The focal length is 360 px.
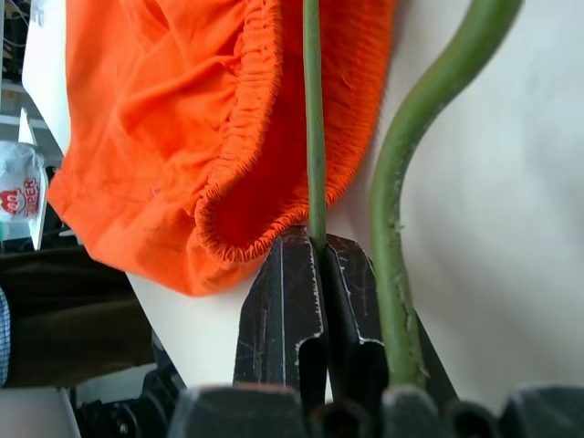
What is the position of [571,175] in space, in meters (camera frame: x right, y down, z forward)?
(0.070, -0.010, 0.087)

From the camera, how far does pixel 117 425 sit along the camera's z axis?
32.3 centimetres

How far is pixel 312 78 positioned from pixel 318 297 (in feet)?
0.165

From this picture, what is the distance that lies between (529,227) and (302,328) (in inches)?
2.91

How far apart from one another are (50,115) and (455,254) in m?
0.573

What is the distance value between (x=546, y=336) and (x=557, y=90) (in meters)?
0.063

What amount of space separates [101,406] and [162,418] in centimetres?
6.0

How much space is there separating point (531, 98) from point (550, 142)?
13 millimetres

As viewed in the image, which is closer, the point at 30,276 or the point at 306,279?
the point at 306,279

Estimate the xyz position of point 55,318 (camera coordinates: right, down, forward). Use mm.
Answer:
(-516, 224, 789)

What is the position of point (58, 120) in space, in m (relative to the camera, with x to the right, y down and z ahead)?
(-0.299, -0.127, 0.465)

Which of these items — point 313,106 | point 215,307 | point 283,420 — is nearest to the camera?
point 283,420

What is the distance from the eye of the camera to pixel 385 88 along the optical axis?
0.373 ft

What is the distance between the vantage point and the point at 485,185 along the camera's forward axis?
0.101 metres

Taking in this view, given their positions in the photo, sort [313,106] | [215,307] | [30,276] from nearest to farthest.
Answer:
[313,106], [215,307], [30,276]

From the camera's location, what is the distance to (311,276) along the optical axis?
67 millimetres

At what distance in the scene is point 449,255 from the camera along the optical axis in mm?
109

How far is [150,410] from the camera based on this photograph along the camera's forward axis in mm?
342

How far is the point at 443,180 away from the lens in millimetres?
109

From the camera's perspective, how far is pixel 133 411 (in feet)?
1.104

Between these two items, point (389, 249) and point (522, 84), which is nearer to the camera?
point (389, 249)

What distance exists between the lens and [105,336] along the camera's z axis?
0.820 meters

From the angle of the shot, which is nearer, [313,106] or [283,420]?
[283,420]
